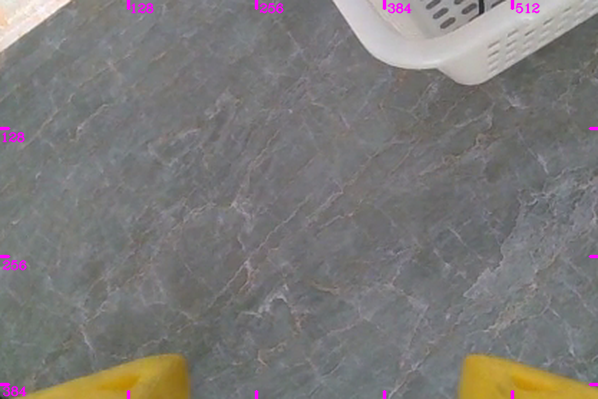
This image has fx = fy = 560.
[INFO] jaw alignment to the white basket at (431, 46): right: 5 centimeters / up: 1 centimeter
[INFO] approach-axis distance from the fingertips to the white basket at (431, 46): 17 centimeters
